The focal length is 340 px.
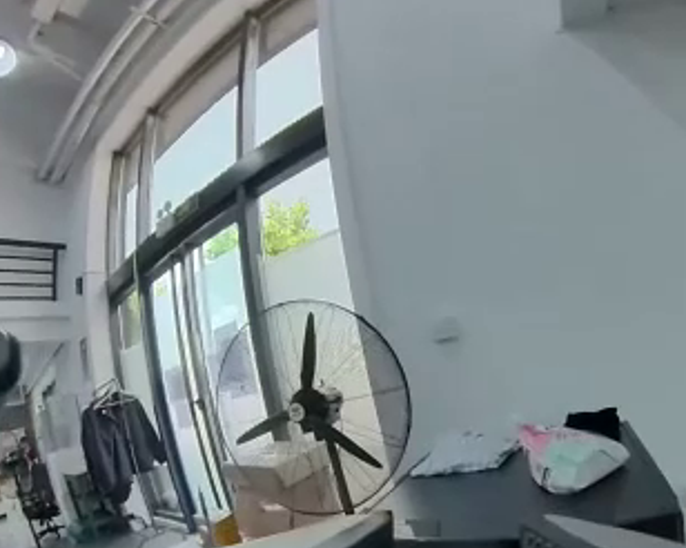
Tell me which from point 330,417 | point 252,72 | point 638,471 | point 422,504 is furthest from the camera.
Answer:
point 252,72

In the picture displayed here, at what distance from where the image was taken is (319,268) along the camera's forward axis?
2511 mm

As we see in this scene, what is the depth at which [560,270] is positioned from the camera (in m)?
1.21

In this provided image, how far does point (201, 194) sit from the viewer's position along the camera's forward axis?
336.1cm

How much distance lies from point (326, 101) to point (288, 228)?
0.99 m

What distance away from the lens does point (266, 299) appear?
2.80m

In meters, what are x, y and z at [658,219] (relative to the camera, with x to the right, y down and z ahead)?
(1.222, -0.307, 0.996)

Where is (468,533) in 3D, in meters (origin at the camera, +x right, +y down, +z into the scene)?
(0.202, 0.465, 0.457)

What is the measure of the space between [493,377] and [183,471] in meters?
3.75

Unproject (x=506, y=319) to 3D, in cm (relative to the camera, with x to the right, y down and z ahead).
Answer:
(69.2, 17.7, 131.6)

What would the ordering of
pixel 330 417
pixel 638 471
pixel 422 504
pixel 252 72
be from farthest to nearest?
pixel 252 72 > pixel 330 417 > pixel 422 504 > pixel 638 471

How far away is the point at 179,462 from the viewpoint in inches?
137.63

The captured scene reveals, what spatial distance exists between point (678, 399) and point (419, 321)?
1220 millimetres

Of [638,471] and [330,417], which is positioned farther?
[330,417]

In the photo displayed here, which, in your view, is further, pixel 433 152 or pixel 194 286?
pixel 194 286

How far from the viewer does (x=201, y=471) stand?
3231 mm

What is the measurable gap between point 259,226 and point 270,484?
2.01m

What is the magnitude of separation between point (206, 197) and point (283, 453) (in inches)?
97.14

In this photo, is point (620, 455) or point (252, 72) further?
point (252, 72)

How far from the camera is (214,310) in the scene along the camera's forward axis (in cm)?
319.2

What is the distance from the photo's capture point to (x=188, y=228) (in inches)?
138.47

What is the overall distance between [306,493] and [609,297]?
187.3 cm

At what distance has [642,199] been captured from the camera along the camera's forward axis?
1045mm
